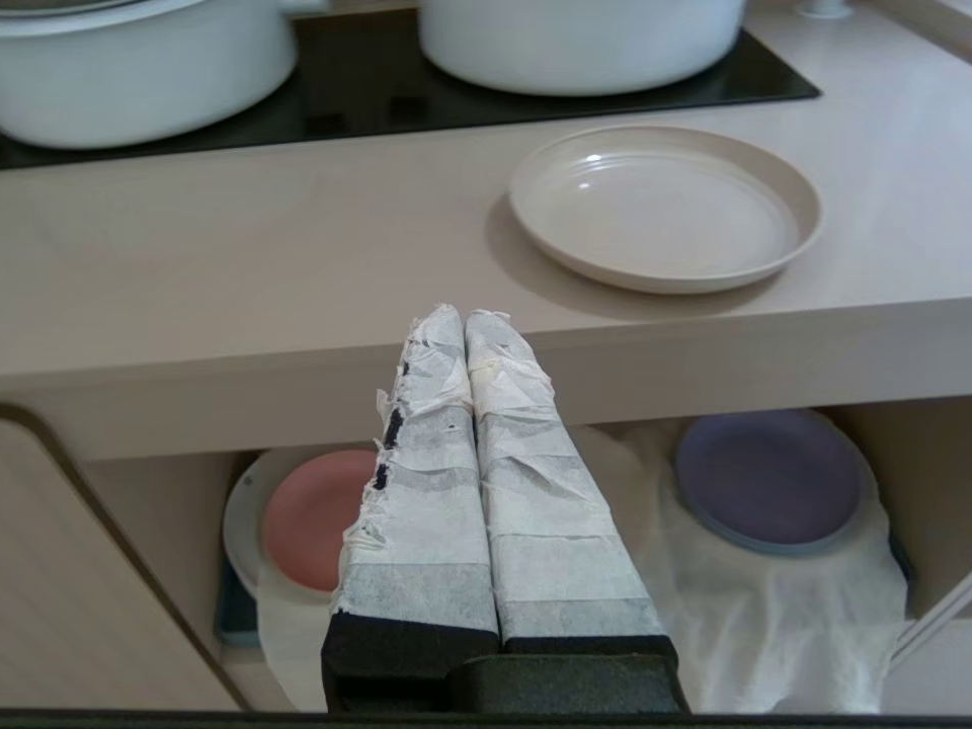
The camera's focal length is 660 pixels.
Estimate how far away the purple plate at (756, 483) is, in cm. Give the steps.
Actual size: about 23.2 cm
Opposite edges: (673, 483), (876, 483)
Apparent size = 876 - 673 = 203 px
Depth = focal length * actual size / apparent size = 660 * 23.2 / 203 = 75.4 cm
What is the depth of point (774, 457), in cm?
80.4
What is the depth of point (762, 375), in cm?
43.0
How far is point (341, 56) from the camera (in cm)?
73.1
